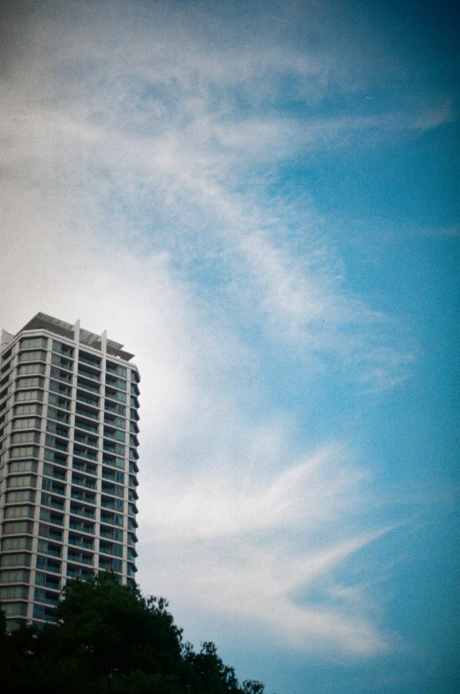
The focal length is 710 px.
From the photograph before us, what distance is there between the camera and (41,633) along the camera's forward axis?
5200cm

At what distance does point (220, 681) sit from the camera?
53938 millimetres

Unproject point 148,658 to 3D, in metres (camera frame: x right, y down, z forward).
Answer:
(-5.69, 21.81, 49.81)

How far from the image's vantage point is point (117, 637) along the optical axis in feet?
163

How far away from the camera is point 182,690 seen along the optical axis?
155ft

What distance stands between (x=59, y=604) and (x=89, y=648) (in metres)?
6.83

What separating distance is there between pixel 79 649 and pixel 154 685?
692cm

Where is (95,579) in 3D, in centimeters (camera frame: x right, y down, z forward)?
(-1088, 1886, 5762)

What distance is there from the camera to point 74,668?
151ft

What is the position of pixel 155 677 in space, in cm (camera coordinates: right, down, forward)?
(-465, 2071, 4453)

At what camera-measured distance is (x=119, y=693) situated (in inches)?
1710

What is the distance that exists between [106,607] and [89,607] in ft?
5.13

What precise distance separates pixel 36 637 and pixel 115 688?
11.6 m

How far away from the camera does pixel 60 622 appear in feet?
178

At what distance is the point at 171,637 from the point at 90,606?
302 inches

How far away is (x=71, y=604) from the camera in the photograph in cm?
5484

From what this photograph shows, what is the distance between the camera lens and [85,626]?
1951 inches
